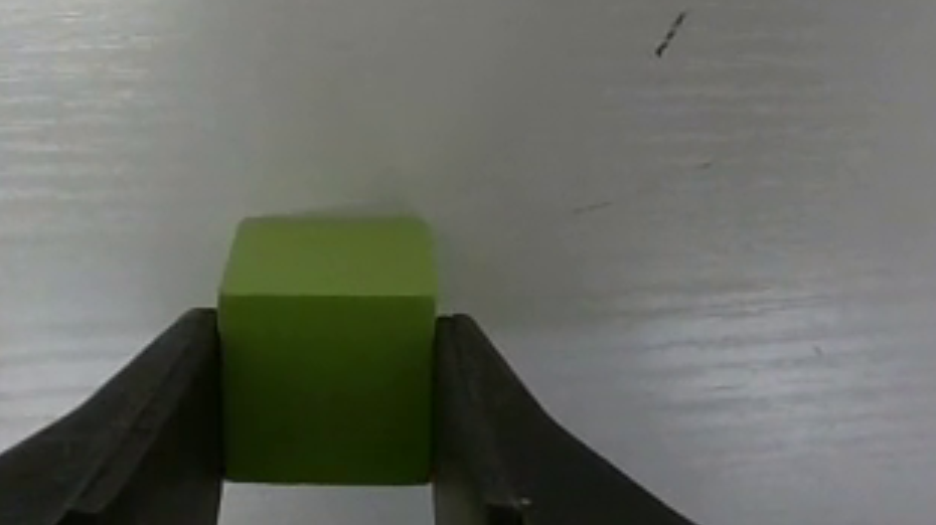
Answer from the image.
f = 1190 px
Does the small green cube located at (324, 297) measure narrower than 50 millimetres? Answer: yes
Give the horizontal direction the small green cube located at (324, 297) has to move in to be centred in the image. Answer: right
